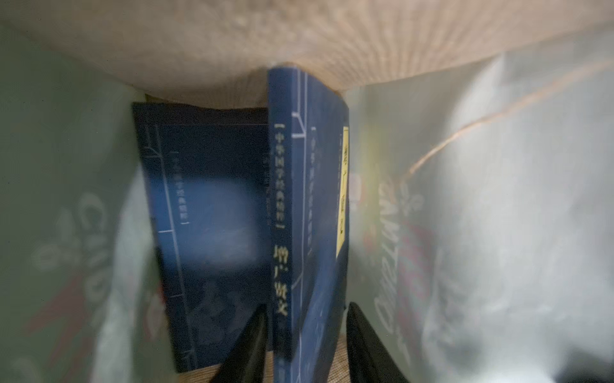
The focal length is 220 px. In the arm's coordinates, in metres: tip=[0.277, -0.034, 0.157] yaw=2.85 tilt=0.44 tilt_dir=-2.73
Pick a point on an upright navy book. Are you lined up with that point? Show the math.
Upright navy book: pixel (309, 199)
Spot straight below the gripper: (306, 311)
Offset right in the image: about -0.001 m
Offset up in the image: about 0.050 m
Image right, in the arm's axes = (cos(yaw), sin(yaw)) = (cos(2.85), sin(2.85)) = (-0.958, 0.287)
Image up, in the arm's axes = (-sin(yaw), cos(yaw)) = (-0.287, -0.958)
Move = offset right * image right + offset up * image up = -0.001 * (-0.958, 0.287) + 0.050 * (-0.287, -0.958) = (-0.013, -0.048) m
Target = tip + move = (0.277, -0.034) + (-0.013, -0.048) = (0.264, -0.082) m
Distance to move = sqrt((-0.013)^2 + (-0.048)^2) = 0.050 m
Lined up (within 0.02 m)? 0.050 >= 0.02, so no
